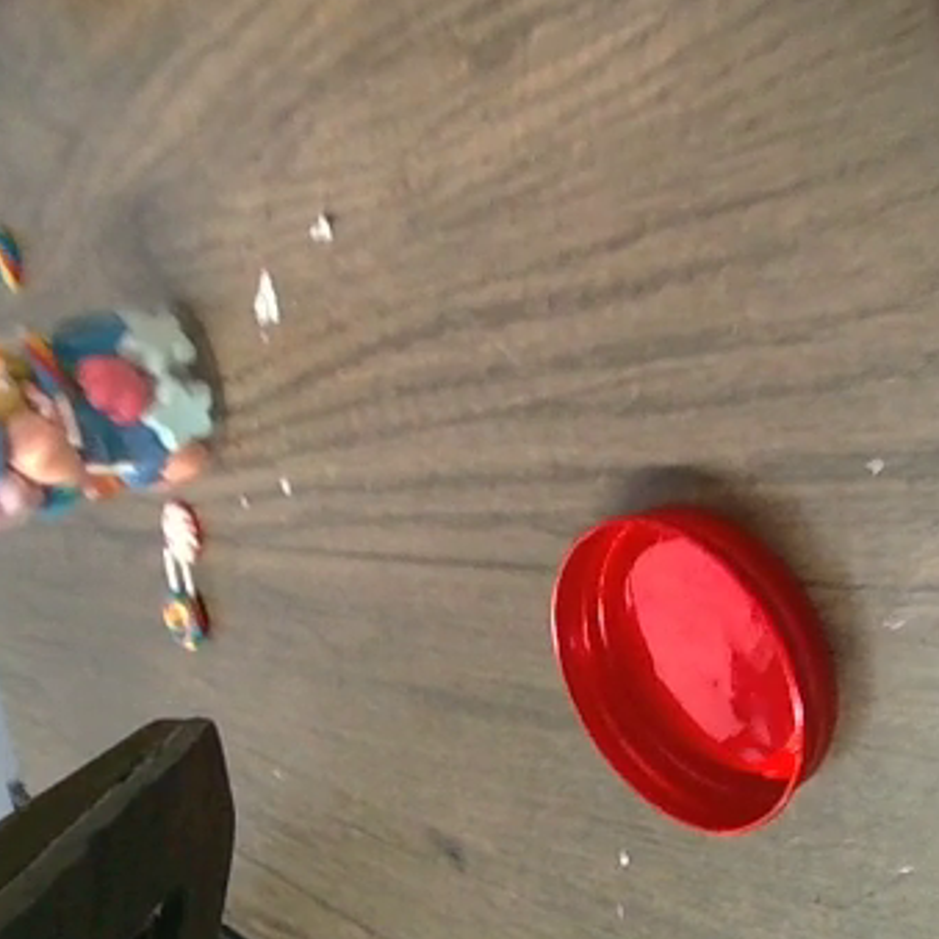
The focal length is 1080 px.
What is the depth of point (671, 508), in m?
0.216
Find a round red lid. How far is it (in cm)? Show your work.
Position in the image: (691, 655)
Opposite edges: (624, 518), (773, 815)
Apparent span = √((773 − 624)² + (815 − 518)²) = 332 px
Physical span ≈ 6.3 cm
Depth = focal length × physical span ÷ apparent span = 1080 × 6.3 ÷ 332 = 20.5 cm
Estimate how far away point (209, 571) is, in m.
0.403
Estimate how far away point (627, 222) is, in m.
0.211
